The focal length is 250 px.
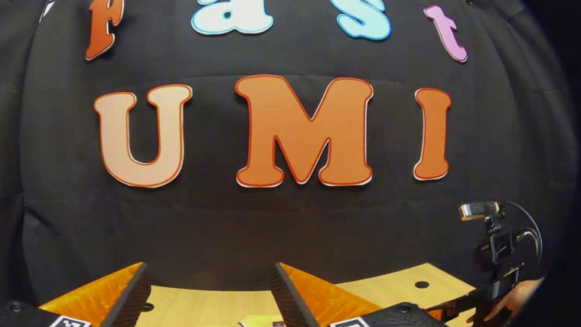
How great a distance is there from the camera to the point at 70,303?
0.059 meters

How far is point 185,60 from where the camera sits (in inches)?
22.31

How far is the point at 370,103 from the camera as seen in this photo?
645 mm

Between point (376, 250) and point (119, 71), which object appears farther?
point (376, 250)

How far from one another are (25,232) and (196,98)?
72.0 cm

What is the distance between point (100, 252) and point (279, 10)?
103.6cm

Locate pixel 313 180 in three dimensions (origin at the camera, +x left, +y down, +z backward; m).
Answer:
(-0.062, 0.050, -0.648)

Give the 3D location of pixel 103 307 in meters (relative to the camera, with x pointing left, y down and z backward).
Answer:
(0.076, 0.077, -0.068)

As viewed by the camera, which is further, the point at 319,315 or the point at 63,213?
the point at 63,213

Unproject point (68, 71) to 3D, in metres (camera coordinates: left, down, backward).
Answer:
(0.661, -0.345, -0.477)

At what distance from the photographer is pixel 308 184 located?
25.51 inches

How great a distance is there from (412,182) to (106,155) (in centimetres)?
92.0

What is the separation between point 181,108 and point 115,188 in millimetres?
336

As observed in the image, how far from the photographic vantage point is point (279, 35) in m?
0.603

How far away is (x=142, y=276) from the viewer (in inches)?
4.44

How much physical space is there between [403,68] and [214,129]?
0.607 meters

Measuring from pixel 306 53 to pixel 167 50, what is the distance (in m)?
0.391

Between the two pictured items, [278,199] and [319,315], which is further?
[278,199]

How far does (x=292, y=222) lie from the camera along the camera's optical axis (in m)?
0.655

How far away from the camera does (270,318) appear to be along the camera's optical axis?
0.516 metres

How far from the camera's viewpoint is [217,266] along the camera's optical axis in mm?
641
